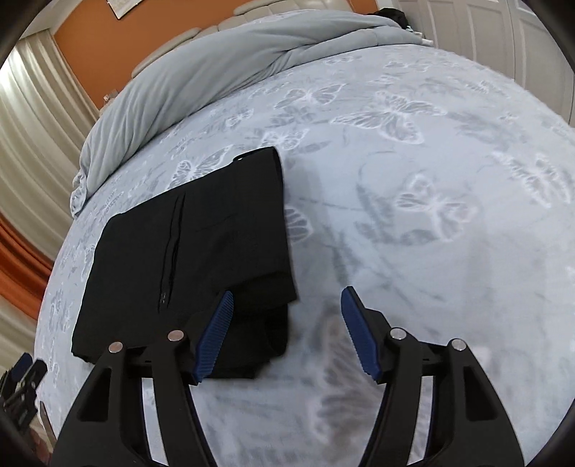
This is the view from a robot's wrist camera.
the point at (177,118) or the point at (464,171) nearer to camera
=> Looking at the point at (177,118) and the point at (464,171), the camera sits closer to the point at (464,171).
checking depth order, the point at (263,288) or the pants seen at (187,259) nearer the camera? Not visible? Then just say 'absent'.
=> Comparing the point at (263,288) and the pants seen at (187,259), the smaller distance from the camera belongs to the point at (263,288).
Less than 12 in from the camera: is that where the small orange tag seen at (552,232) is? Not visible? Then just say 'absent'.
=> absent
